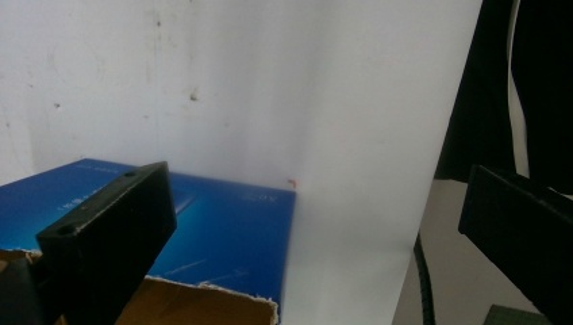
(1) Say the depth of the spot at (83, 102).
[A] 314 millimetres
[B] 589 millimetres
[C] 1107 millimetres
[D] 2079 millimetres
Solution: [A] 314 millimetres
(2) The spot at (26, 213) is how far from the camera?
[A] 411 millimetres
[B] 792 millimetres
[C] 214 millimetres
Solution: [C] 214 millimetres
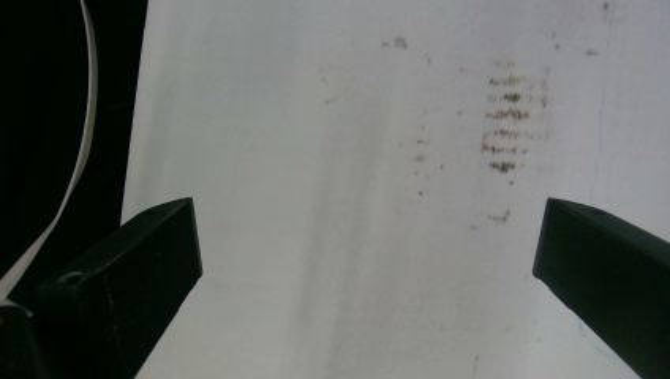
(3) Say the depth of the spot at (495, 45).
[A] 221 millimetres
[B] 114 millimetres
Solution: [A] 221 millimetres
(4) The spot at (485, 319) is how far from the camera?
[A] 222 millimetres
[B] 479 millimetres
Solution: [A] 222 millimetres
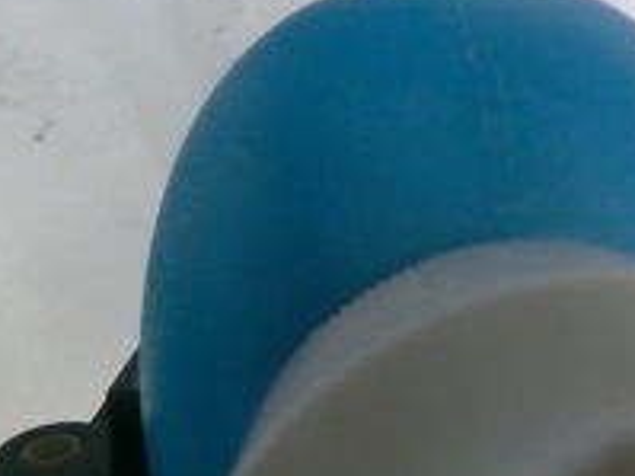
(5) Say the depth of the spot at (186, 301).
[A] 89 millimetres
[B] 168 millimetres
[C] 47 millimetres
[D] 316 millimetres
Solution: [A] 89 millimetres
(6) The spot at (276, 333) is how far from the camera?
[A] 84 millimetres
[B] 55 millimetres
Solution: [A] 84 millimetres
